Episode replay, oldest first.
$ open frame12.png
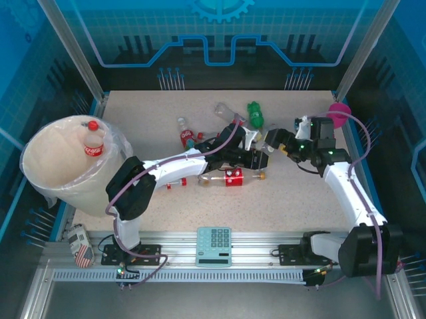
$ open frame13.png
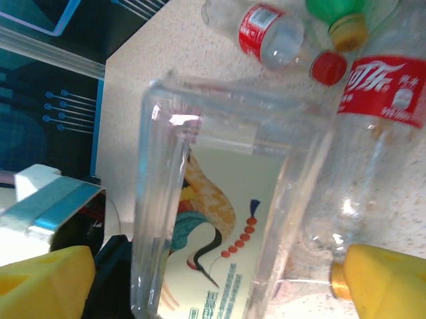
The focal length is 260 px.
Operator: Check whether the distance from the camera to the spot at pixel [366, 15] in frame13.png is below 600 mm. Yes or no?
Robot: yes
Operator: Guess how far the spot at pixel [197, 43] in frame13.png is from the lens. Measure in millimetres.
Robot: 467
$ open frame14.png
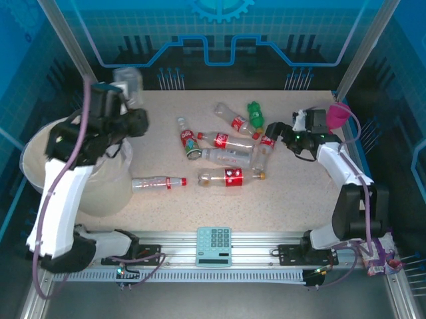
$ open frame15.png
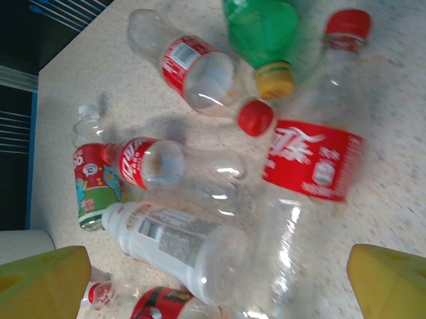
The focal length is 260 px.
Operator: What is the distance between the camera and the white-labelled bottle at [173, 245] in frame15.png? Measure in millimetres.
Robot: 231
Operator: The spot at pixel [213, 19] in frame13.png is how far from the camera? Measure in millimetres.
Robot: 361
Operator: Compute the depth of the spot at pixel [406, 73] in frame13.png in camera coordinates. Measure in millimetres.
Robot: 181
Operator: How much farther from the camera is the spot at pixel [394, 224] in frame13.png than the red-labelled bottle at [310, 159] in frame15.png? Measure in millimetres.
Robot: 57
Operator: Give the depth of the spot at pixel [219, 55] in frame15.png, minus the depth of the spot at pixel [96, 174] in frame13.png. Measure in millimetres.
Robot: -515
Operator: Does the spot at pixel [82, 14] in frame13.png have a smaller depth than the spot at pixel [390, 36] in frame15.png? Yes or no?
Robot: no
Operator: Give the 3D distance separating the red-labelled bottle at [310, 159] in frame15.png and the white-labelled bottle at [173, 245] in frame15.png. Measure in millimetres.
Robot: 140
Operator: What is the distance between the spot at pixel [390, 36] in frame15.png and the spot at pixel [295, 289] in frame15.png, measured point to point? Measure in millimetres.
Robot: 215
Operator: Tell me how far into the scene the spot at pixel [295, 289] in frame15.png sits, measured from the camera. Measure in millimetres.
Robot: 222
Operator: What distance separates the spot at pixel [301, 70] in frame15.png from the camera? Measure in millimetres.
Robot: 236
